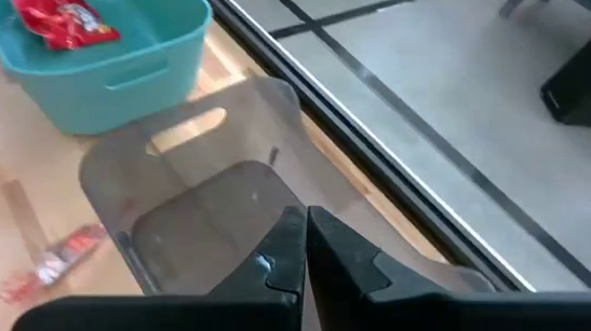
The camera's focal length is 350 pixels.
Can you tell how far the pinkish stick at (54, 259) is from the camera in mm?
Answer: 215 millimetres
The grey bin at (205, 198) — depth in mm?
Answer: 261 millimetres
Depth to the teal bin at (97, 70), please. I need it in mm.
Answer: 215 millimetres
